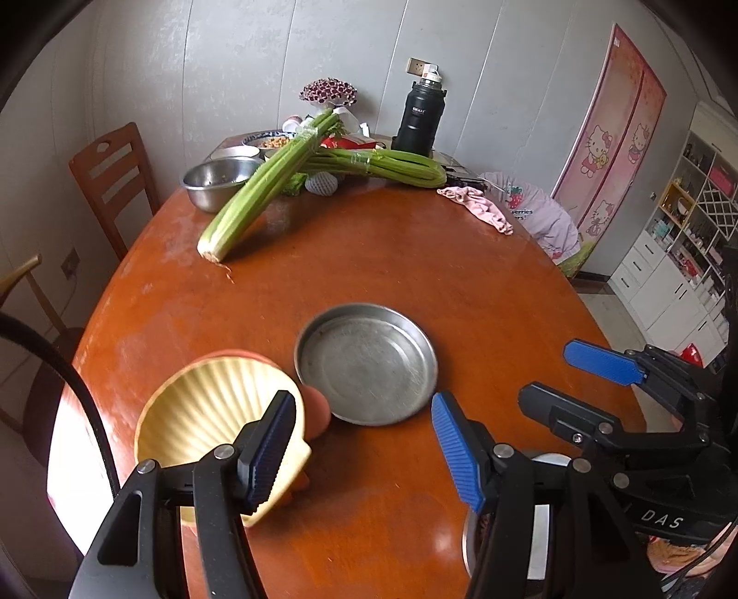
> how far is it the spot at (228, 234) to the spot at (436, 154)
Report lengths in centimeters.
around 87.2 centimeters
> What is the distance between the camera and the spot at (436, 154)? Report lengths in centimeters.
around 88.9 centimeters
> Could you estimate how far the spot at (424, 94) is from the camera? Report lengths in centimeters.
around 52.2 centimeters
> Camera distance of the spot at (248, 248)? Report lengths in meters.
around 0.375 meters
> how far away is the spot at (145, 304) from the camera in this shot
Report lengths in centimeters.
around 27.9 centimeters
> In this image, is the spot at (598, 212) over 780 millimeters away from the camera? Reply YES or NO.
YES
